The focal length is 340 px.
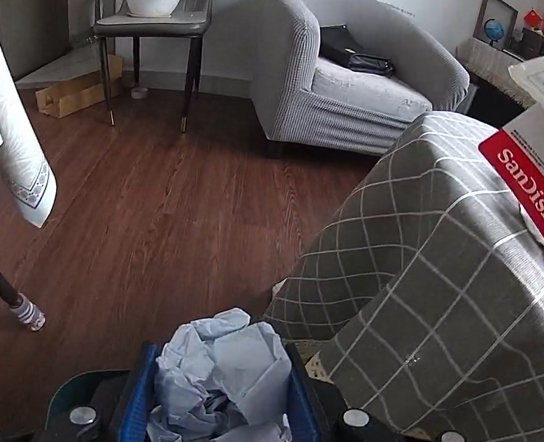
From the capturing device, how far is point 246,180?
3.560ft

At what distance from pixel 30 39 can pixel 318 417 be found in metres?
2.570

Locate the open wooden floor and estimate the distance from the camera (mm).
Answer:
(165, 208), 909 mm

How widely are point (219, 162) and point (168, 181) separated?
20.1 centimetres

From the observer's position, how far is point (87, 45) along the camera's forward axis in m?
2.270

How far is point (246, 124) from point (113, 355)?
3.564ft

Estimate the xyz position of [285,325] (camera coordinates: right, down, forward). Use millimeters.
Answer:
(21, 151, 482)

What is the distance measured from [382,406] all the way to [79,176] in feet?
3.413

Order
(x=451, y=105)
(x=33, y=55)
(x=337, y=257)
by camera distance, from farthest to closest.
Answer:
(x=33, y=55) → (x=451, y=105) → (x=337, y=257)

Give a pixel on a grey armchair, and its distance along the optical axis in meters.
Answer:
[354,80], 1.016 meters

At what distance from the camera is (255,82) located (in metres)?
1.220

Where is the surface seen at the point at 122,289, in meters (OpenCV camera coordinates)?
(-0.323, 0.145, 0.682)

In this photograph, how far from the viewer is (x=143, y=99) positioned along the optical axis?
1.454 meters

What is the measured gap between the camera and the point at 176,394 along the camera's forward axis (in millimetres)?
87

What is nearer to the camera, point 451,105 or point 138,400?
point 138,400

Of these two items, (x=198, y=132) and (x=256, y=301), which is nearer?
(x=256, y=301)

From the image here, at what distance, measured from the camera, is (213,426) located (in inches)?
3.37

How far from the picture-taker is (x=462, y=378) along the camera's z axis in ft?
0.541

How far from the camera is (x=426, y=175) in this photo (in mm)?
252
